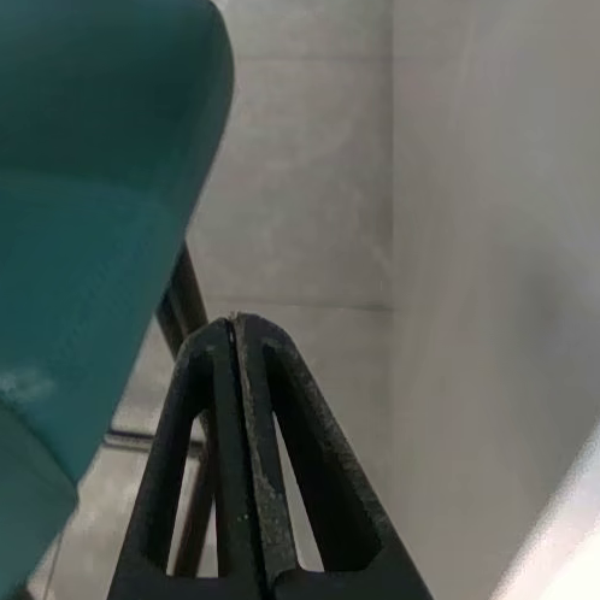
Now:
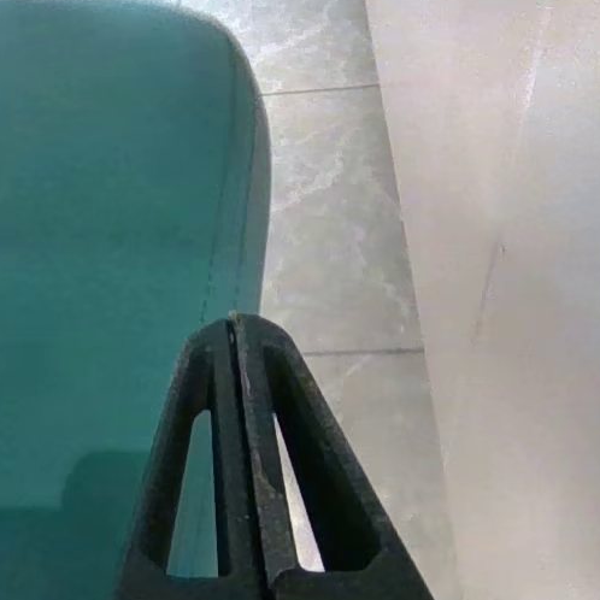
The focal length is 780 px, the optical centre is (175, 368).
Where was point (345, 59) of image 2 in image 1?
[367, 29]
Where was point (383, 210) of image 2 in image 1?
[383, 177]
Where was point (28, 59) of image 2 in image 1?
[51, 21]
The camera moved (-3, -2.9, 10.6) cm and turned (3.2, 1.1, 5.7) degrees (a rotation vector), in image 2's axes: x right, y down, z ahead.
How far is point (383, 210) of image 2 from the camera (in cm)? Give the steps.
In image 1: (383, 177)
Lens distortion: small
Corrected for the turn = (383, 177) rotated by (-3.2, -1.1, -5.7) degrees = (347, 205)
Disparity in x = 347 − 383 = -36 px
Pixels from centre = 347 − 175 = 172 px
Depth = (focal length × move right − pixels from centre × move ahead) / disparity = (780 × (-3) − 172 × 10.6) / (-36) = (-2340 − 1823.2) / (-36) = -4163.2 / (-36) = 115.6 cm
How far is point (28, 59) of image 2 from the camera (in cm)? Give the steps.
In image 1: (51, 21)
Lens distortion: small
Corrected for the turn = (51, 21) rotated by (-3.2, -1.1, -5.7) degrees = (7, 85)
Disparity in y = 85 − 59 = 26 px
Pixels from centre = 85 − 368 = -283 px
Depth = (focal length × move down − pixels from centre × move ahead) / disparity = (780 × (-2.9) − (-283) × 10.6) / 26 = (-2262 − (-2999.8)) / 26 = 737.8 / 26 = 28.4 cm
